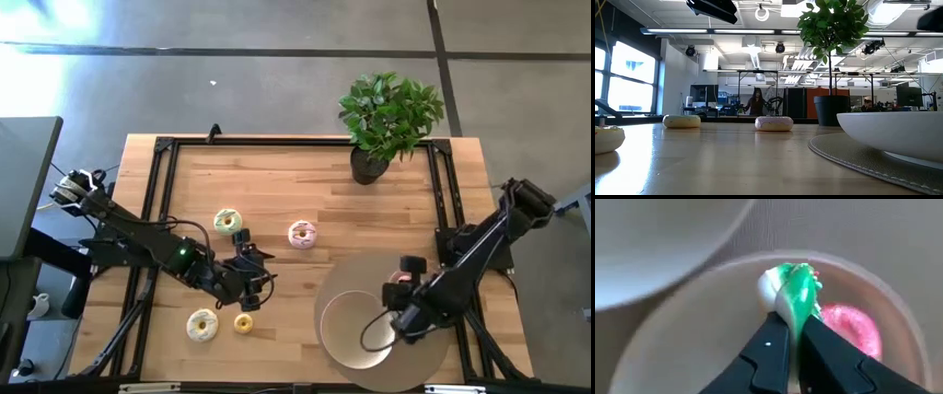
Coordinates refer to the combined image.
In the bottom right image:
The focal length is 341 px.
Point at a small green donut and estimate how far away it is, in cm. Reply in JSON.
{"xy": [791, 291], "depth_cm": 10.3}
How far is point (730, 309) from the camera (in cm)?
18.0
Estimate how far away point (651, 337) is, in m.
0.167
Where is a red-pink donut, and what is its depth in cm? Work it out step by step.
Pixel: (852, 330)
Edge pixels: (826, 304), (881, 345)
Size in pixels = √((881 - 826)² + (345 - 304)²) = 69 px
Physical size ≈ 4.0 cm
Distance = focal length · physical size / size in pixels = 341 · 4.0 / 69 = 19.8 cm
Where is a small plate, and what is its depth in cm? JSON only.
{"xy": [685, 330], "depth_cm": 17.3}
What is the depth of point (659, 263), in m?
0.152
